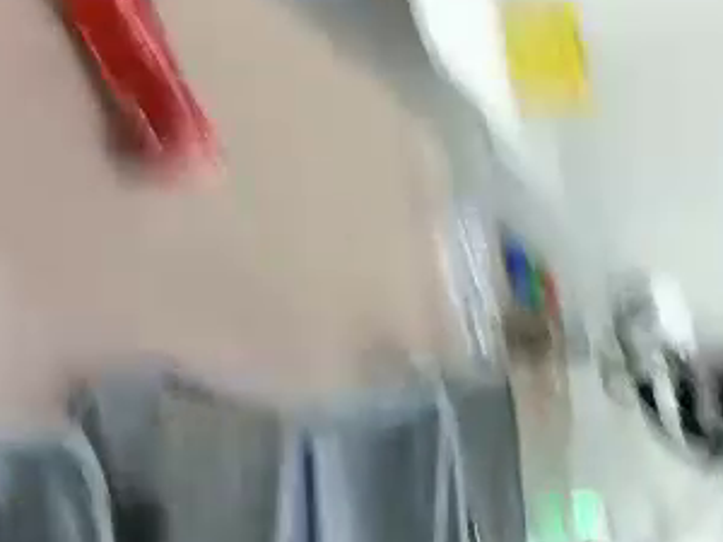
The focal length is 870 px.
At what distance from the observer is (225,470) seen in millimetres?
360

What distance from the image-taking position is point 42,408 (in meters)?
0.385

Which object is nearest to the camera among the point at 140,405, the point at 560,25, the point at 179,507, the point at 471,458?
the point at 179,507

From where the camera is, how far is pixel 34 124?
0.410 meters

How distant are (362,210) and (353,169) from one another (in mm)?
41

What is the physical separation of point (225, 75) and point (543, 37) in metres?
1.717

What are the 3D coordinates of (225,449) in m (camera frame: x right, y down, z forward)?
(-0.058, 0.076, 0.364)

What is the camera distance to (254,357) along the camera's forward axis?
1.917ft

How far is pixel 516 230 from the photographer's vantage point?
2.491 meters

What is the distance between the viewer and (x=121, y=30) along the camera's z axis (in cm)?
43.4

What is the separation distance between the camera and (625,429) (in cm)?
321.8

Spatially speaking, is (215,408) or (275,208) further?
(275,208)

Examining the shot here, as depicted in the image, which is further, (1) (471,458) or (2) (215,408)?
(1) (471,458)

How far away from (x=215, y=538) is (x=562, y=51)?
6.605 ft

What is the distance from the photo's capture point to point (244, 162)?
2.034 feet

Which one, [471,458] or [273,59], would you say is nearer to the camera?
[273,59]

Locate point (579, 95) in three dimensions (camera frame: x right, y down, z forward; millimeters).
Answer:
(579, -471, 2244)

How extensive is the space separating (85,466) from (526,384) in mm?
2083

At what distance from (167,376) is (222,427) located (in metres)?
0.116

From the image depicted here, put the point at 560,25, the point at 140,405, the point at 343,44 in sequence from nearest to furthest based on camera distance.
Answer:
the point at 140,405, the point at 343,44, the point at 560,25

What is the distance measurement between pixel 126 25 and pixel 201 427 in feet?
0.696

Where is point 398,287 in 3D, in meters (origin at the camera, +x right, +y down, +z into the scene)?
(0.038, 0.017, 0.885)

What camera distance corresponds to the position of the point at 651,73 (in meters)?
3.384
